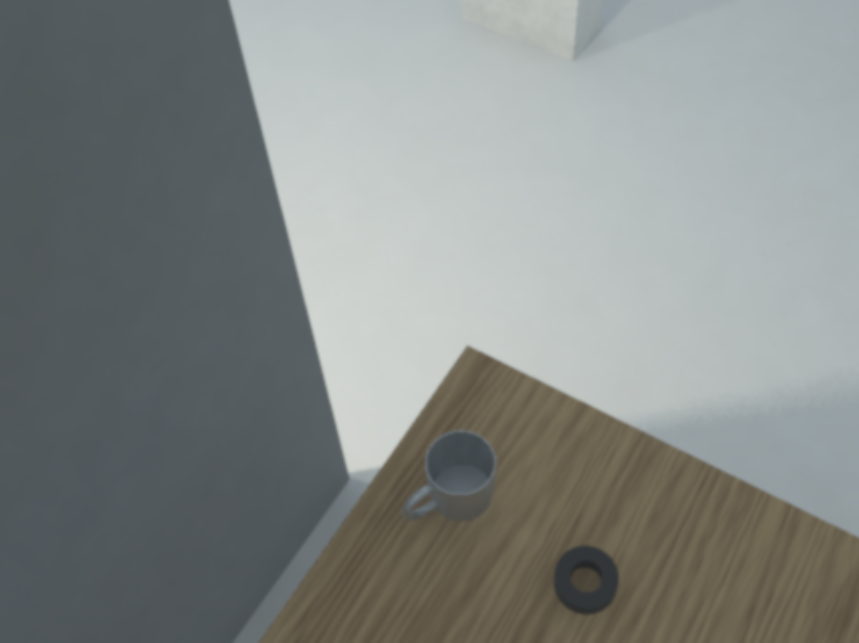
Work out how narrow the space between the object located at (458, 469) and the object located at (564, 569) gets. 4 inches
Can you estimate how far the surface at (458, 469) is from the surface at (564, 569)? 6 inches
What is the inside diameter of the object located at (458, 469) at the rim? 3 inches
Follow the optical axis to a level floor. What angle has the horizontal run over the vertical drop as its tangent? 34 degrees
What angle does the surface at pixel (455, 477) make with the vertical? 90 degrees
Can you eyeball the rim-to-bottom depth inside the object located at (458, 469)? 3 inches
